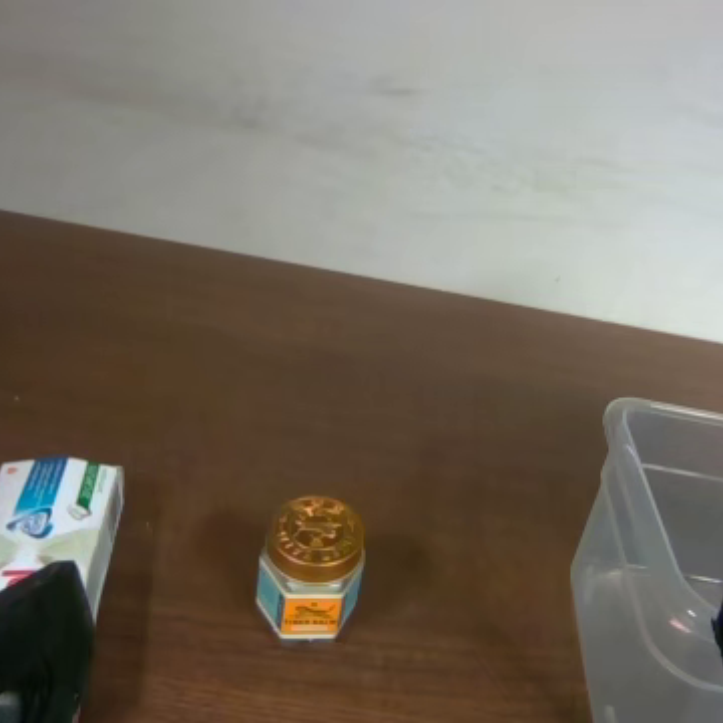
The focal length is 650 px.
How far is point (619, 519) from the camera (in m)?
0.25
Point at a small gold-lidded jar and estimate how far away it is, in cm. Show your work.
Location: (314, 551)
Edges: (305, 639), (316, 497)
Apparent span = √((316 - 305)² + (639 - 497)²) = 142 px
True span ≈ 5.9 cm
Distance = focal length · true span / apparent span = 650 · 5.9 / 142 = 27.0 cm
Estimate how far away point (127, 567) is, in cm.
29.1
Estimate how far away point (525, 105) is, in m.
0.55
